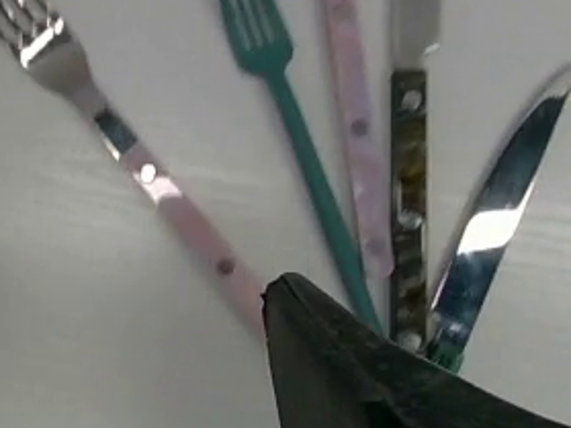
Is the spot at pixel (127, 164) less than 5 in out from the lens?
Nope
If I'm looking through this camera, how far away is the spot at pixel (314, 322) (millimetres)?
114 mm
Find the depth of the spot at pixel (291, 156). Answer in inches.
12.5 in
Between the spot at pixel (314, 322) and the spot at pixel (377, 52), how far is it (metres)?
0.225 m
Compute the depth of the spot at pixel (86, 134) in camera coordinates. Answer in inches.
12.2 in
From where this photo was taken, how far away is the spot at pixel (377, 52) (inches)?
12.7 in
